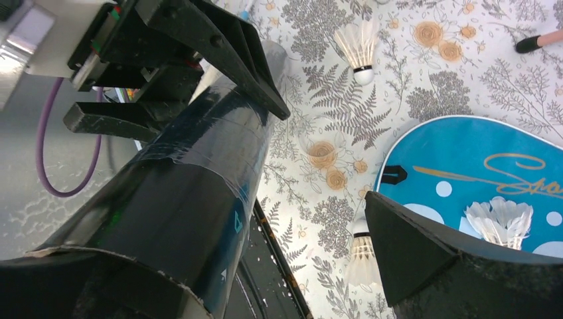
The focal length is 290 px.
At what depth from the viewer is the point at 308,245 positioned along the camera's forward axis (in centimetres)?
40.7

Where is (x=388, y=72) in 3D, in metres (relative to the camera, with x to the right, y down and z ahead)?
(0.154, -0.133, 0.420)

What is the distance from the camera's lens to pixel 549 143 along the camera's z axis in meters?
0.36

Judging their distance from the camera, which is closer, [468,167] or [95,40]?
[95,40]

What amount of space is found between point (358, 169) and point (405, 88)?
138 millimetres

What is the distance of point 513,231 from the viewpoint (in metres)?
0.32

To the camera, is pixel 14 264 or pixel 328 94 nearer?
pixel 14 264

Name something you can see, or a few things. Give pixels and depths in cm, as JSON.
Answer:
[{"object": "cloth", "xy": [312, 229], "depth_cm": 40.8}, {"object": "blue bag", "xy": [475, 156], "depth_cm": 37.7}]

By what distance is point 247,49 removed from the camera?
0.684 feet

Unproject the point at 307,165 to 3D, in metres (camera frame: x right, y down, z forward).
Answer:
(0.034, 0.004, 0.420)

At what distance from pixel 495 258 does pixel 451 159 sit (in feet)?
1.19

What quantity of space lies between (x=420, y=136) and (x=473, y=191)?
0.325 ft

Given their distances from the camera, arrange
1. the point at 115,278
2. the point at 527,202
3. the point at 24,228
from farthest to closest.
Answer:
the point at 24,228
the point at 527,202
the point at 115,278

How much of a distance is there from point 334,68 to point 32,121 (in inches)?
20.46

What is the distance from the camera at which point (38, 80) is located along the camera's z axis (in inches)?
19.66

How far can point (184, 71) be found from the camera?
227 mm

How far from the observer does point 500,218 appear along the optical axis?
34.1 cm

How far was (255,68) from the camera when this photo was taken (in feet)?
0.69
